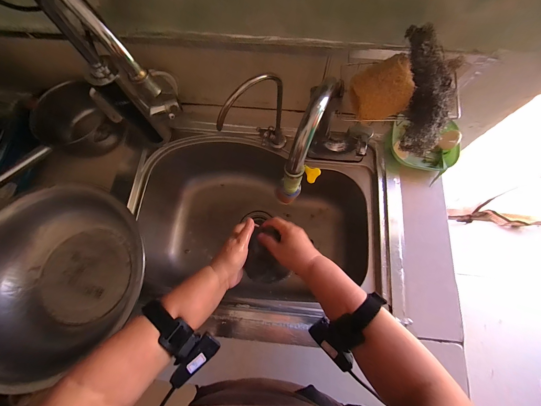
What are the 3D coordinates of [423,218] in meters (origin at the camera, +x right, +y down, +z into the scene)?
(0.322, 0.033, 0.501)

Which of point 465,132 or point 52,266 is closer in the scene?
point 52,266

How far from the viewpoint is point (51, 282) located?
0.478 m

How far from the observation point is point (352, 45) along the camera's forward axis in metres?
0.425

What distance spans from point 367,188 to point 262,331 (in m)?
0.374

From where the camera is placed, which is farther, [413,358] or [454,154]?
[454,154]

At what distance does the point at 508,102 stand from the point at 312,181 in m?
0.527

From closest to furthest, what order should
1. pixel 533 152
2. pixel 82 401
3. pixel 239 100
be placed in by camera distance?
pixel 82 401
pixel 239 100
pixel 533 152

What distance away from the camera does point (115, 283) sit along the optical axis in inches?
18.90

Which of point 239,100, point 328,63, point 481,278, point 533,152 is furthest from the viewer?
point 481,278

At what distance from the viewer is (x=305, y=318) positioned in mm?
452

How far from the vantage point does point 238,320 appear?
452mm

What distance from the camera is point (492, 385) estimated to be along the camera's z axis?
1.118 metres

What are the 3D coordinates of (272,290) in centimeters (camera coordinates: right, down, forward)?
(0.4, 21.9, 59.6)

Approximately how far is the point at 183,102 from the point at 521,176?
54.76 inches

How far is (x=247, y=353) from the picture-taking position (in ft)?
1.404

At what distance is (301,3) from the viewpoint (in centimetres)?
39.7

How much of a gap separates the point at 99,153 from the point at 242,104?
360mm

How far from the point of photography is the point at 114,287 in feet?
1.568

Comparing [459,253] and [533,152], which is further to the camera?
[459,253]

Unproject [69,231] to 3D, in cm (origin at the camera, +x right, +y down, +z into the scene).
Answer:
(-43.0, 6.1, 50.9)

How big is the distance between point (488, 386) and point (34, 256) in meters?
1.823

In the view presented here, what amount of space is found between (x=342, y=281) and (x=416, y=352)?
0.108m
